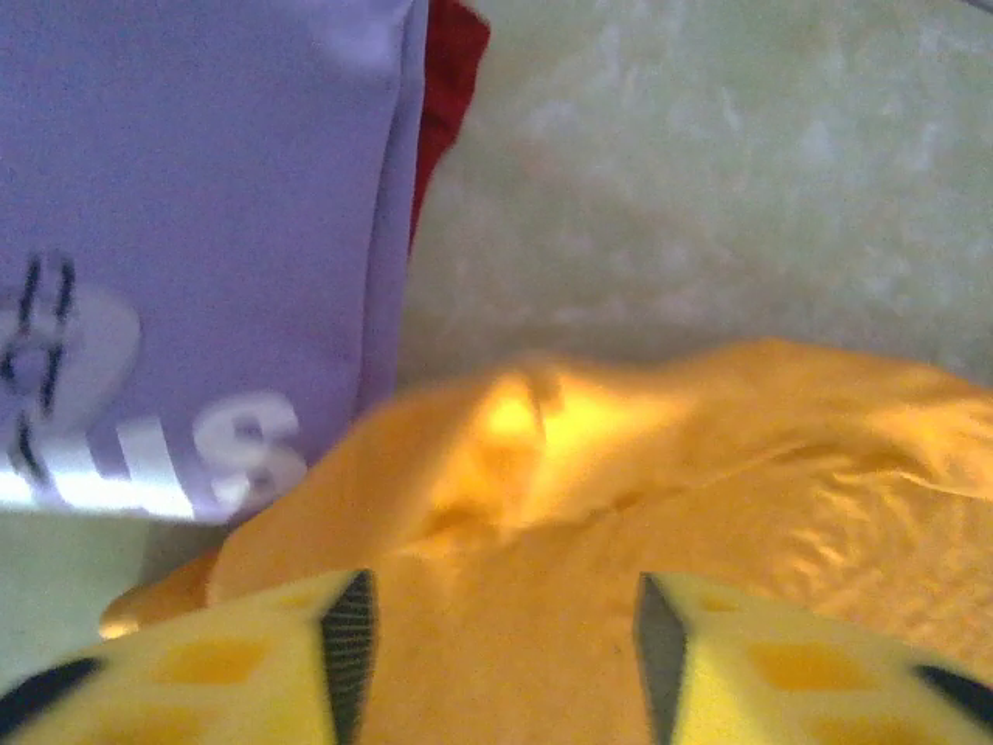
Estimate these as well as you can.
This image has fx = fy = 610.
How far in the gripper's pointing direction does the orange cloth at (652, 512) lie beyond the fingertips (inches)? Just the number.
Answer:
5.7
Please check if the fingers are aligned to the folded lavender t-shirt at (186, 233) within 2 in. Answer yes or no.
Answer:
No
How much do the fingers need to go left or right to get in line with the orange cloth at (652, 512) (inches)?
Answer:
right: 2.7
The folded lavender t-shirt at (186, 233): how far in front of the fingers, along the direction the hand points (inches)? Just the number.
Answer:
3.6
